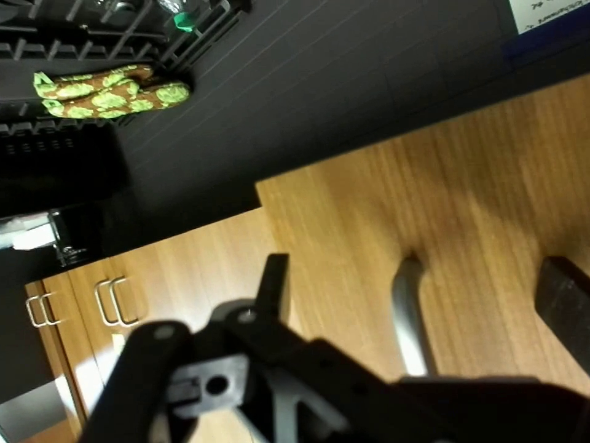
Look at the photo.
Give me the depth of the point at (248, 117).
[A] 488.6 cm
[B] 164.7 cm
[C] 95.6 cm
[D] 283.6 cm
[C]
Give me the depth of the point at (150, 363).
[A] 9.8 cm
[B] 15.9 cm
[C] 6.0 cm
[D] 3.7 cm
[A]
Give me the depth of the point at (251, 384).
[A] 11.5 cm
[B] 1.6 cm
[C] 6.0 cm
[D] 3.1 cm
[A]
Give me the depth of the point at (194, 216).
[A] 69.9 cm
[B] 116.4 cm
[B]
